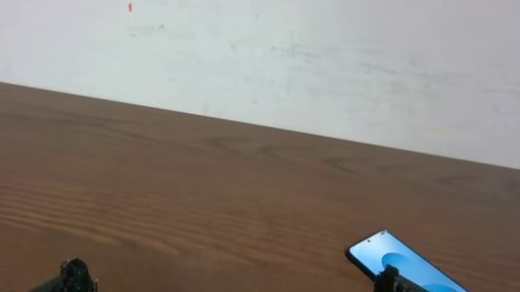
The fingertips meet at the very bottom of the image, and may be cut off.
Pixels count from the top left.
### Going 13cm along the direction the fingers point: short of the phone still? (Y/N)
Y

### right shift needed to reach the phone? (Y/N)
Y

